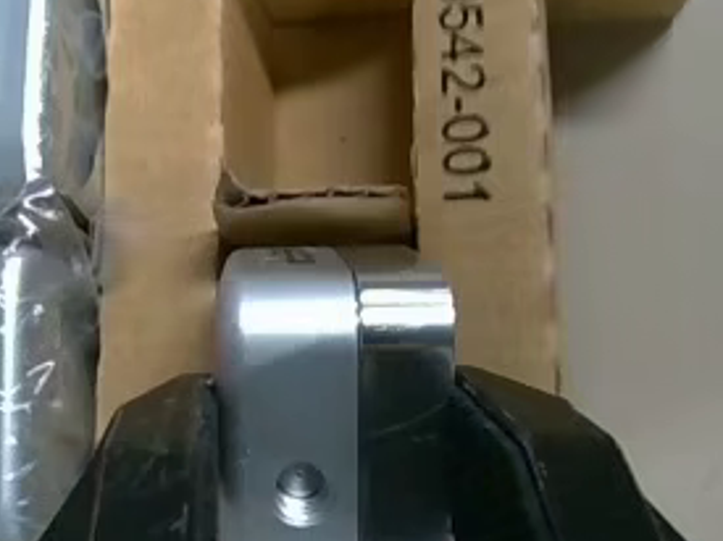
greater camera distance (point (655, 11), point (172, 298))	point (655, 11)
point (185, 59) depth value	14 cm
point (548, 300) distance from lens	13 cm
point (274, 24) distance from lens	17 cm
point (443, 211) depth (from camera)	13 cm
